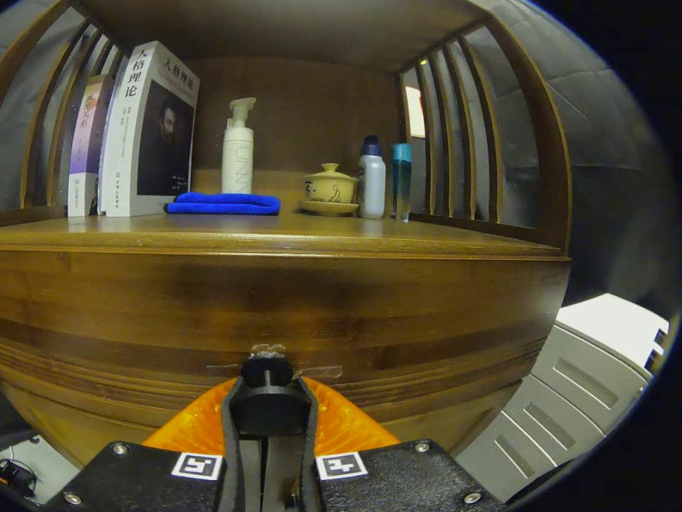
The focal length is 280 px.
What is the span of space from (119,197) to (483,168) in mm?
434

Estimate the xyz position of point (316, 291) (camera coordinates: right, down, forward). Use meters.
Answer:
(-0.012, 0.020, 0.139)

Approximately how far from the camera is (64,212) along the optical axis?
0.712 ft

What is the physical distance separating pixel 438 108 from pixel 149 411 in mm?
557

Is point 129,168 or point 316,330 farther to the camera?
point 129,168

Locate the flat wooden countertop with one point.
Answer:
(262, 232)

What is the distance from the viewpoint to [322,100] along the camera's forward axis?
45.7 cm

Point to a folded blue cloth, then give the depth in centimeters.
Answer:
(224, 203), 30.8 centimeters

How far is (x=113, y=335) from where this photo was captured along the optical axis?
0.110 metres

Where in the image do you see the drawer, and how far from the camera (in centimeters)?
(262,323), 13.4 centimeters

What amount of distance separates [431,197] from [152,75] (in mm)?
440

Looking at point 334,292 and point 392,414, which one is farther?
point 392,414

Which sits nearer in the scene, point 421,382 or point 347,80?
point 421,382

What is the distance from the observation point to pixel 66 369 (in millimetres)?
101

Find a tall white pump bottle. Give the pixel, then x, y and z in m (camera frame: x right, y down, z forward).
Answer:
(236, 150), at (-0.131, -0.166, 0.335)

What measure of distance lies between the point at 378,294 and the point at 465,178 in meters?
0.296

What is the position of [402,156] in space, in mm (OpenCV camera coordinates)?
(106, -178, 417)

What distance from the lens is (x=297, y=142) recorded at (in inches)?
18.19

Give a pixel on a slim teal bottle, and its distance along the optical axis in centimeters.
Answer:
(401, 181), 43.6 centimeters

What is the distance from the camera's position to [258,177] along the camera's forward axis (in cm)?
45.3

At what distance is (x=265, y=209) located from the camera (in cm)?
31.6

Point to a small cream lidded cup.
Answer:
[331,186]

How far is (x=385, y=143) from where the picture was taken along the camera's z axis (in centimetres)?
51.1
